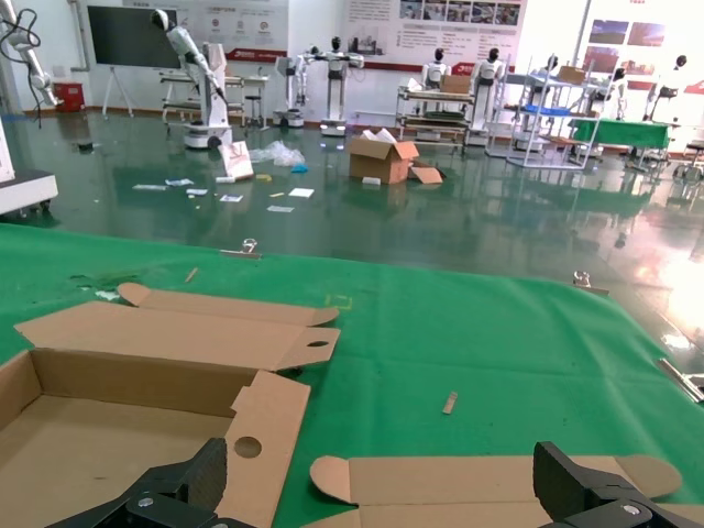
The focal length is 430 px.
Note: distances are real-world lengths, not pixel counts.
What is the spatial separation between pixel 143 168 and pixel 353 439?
4.25 metres

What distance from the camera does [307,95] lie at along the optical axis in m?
5.76

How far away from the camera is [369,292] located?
0.66 metres

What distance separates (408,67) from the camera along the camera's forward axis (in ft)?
18.07

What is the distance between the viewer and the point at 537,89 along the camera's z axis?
4746 mm

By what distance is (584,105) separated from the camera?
472.2 centimetres

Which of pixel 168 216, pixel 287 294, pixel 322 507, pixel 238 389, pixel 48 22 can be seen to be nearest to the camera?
pixel 322 507

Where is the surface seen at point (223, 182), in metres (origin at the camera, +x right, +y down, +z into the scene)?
(-1.160, -0.754, 3.826)

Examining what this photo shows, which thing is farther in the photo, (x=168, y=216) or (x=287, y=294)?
(x=168, y=216)

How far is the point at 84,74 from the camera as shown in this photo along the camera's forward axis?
5.64m

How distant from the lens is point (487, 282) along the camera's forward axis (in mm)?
711

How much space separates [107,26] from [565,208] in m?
5.80

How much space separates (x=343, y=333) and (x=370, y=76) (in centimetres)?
562.4

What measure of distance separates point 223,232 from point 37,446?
2.60 m

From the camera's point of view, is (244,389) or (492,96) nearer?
(244,389)

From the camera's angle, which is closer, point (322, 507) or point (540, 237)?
point (322, 507)

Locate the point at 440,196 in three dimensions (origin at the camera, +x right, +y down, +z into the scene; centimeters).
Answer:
(77.2, -63.2, 386.8)

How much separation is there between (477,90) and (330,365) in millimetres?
5460

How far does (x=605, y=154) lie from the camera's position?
5.66 metres

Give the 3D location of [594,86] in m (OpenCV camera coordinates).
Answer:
(2.567, -1.931, 4.559)

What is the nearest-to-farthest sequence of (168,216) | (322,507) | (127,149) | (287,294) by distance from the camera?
(322,507)
(287,294)
(168,216)
(127,149)

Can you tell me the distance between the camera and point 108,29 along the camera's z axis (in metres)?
5.39

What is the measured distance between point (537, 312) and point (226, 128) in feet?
15.34
